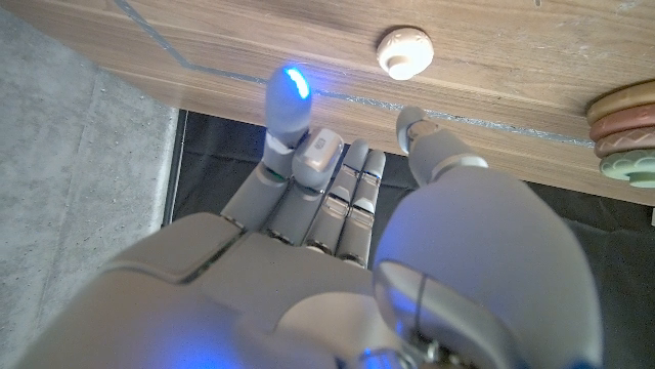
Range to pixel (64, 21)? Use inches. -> Pixel (64, 21) sits about 11.5 in away.
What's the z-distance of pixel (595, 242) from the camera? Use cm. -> It's 58.3 cm away.
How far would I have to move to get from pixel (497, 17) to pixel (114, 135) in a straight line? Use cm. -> Approximately 65.8 cm.
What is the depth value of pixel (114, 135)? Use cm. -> Pixel (114, 135) sits about 47.7 cm away.
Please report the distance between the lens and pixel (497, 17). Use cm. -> I'd estimate 17.1 cm.
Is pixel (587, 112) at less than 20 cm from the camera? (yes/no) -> no
